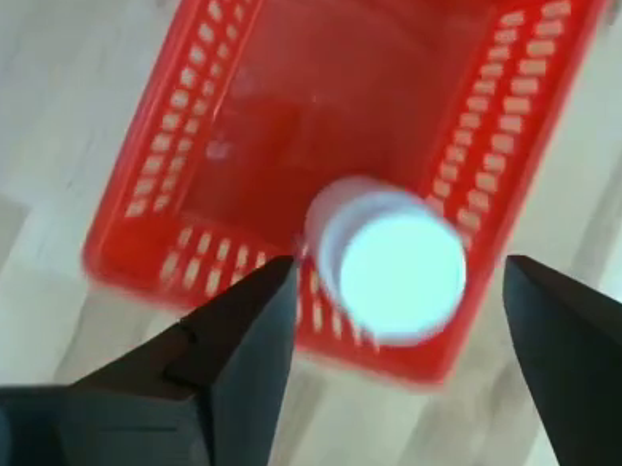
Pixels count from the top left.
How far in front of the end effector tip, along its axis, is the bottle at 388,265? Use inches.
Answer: 1.0
